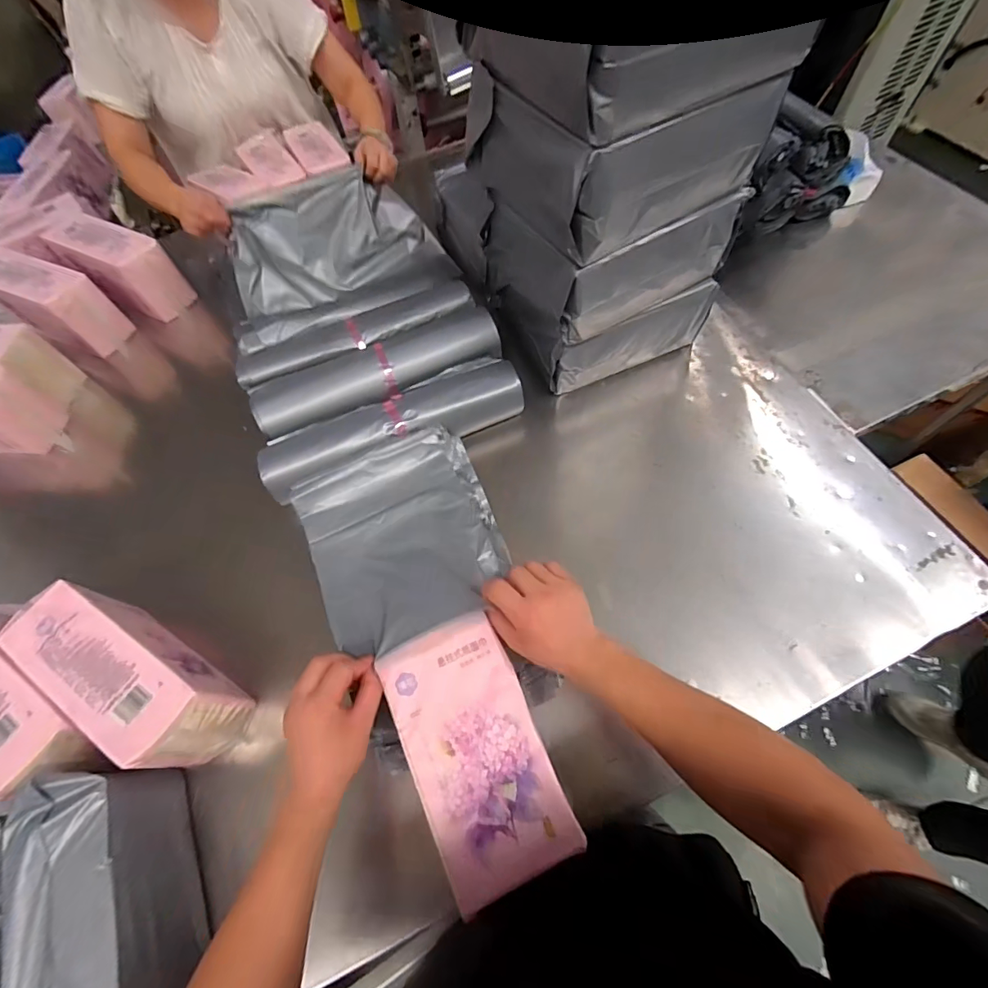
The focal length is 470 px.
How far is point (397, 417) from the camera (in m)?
0.68
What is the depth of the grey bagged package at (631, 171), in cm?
56.7
